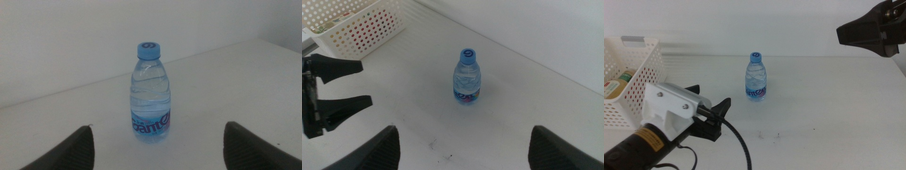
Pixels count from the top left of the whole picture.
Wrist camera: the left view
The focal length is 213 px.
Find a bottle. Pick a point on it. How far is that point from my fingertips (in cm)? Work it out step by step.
Where the fingertips would meet: at (158, 140), depth ≈ 11.9 cm
Bottle: at (150, 93), depth ≈ 30.2 cm
Ahead = object depth - fingertip depth = 30.2 - 11.9 = 18.3 cm
Right of the fingertips ≈ -0.6 cm
Down from the fingertips ≈ -1.9 cm
Total distance = √(ahead² + right² + down²) = √(18.3² + (-0.6)² + (-1.9)²) = 18.4 cm
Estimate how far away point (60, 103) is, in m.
0.465
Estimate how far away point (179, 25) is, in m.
0.574
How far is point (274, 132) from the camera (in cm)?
37.9
